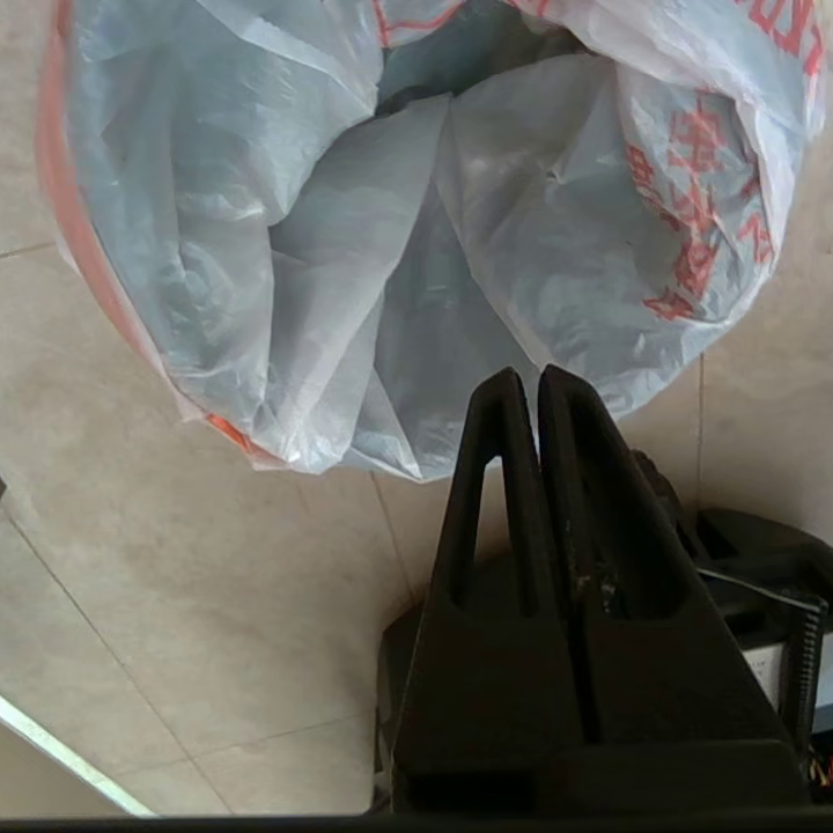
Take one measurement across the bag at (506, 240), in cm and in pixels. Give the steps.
Physical size ≈ 25.3 cm
Edges: (64, 240), (781, 240)
Size in the image = 781 − 64 = 717 px
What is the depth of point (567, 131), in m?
0.348
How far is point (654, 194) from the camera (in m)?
0.293
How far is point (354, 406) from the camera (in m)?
0.312
